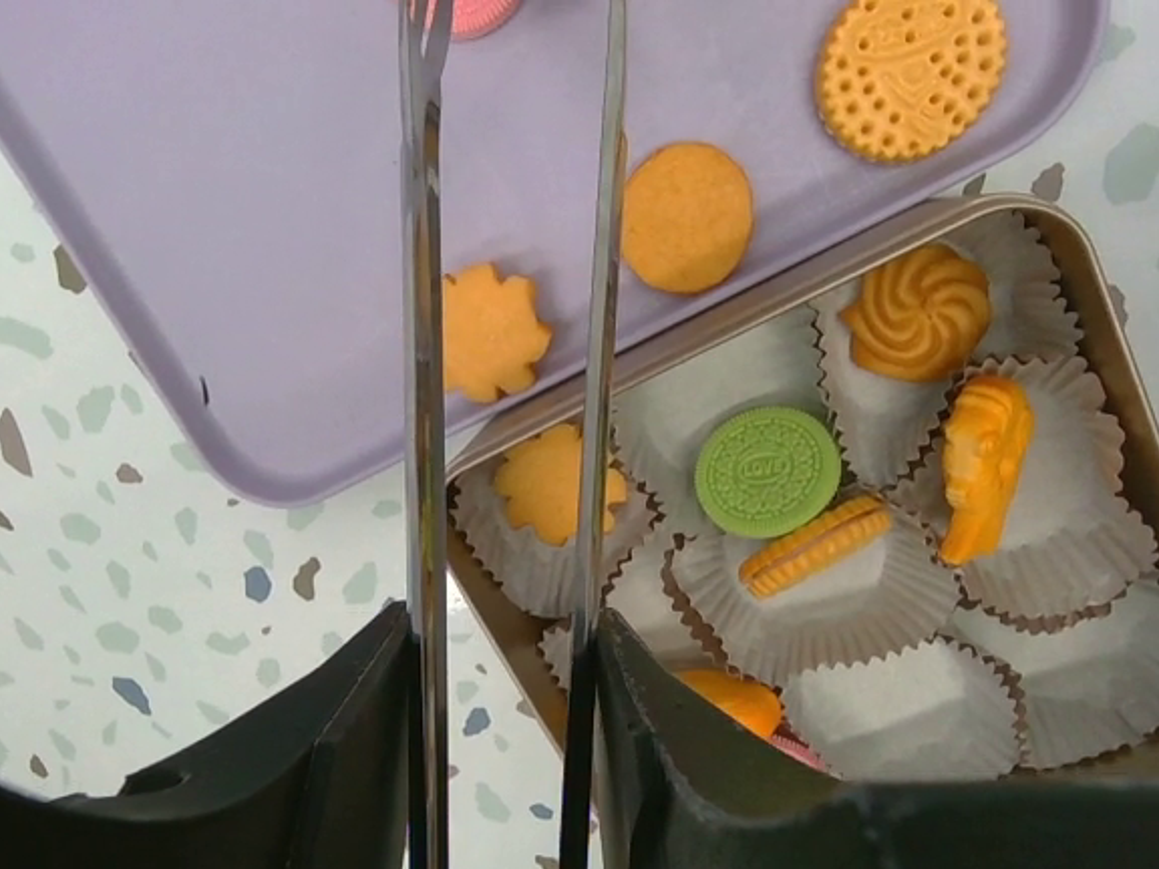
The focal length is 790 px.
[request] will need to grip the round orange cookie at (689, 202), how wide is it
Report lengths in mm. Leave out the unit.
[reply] 38
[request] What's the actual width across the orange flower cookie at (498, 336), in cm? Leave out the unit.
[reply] 3.4
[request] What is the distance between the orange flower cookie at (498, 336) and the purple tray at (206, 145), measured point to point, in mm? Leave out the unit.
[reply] 118
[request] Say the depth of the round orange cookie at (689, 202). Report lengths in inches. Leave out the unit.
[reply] 9.2
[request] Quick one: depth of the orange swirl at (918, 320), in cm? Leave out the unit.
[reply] 22.9
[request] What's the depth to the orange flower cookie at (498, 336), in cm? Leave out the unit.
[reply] 24.8
